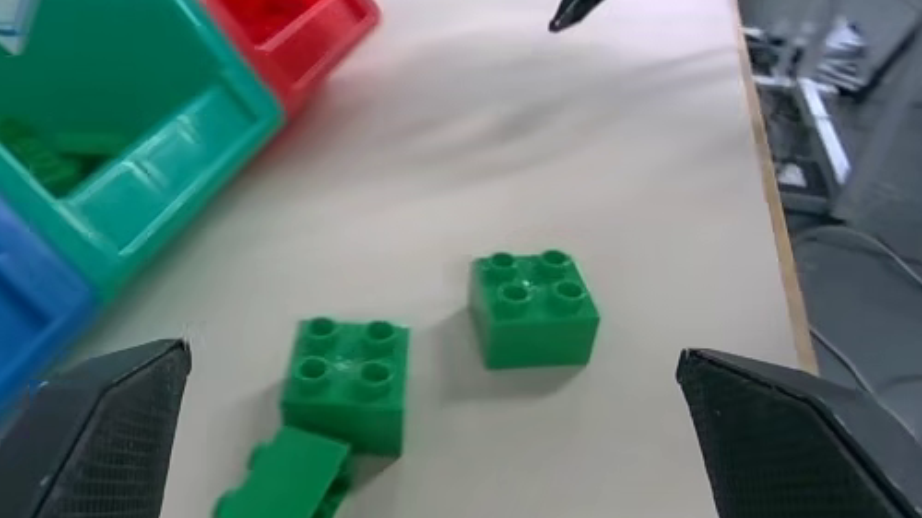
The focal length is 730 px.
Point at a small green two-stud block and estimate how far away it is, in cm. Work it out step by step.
Position in the image: (349, 367)
Endpoints: (285, 382), (405, 389)
Size in the image = √((405 − 285)² + (389 − 382)²) = 120 px
True size ≈ 3.2 cm
Distance = focal length × true size ÷ size in the image = 730 × 3.2 ÷ 120 = 19.5 cm
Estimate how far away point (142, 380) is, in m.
0.09
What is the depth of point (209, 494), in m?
0.19
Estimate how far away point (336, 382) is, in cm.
19.7
